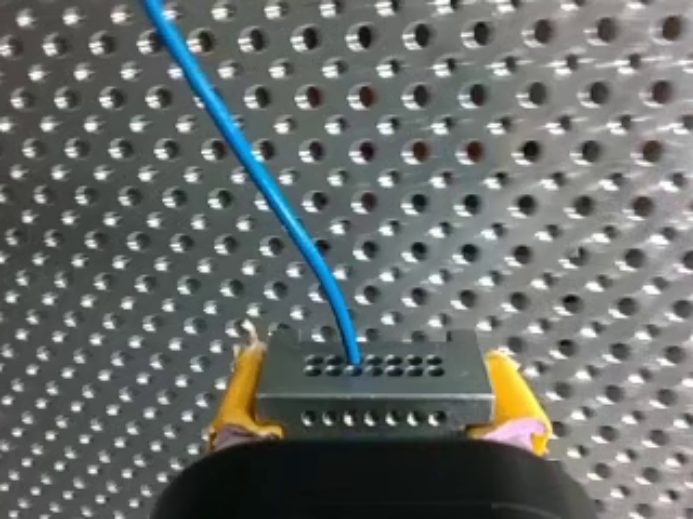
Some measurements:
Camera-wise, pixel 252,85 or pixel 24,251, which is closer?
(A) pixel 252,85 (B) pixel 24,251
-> A
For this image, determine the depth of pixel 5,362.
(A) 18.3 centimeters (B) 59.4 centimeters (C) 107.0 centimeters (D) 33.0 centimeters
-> D
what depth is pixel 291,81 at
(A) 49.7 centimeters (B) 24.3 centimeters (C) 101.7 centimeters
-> B
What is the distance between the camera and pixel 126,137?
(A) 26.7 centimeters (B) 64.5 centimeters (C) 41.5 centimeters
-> A
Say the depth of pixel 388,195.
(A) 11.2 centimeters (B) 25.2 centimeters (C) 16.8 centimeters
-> B
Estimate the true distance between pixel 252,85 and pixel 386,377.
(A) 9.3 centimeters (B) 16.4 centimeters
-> B
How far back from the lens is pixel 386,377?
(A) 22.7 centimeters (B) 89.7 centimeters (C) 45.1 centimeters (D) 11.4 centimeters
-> D
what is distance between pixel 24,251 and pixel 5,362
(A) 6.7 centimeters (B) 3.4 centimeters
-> A
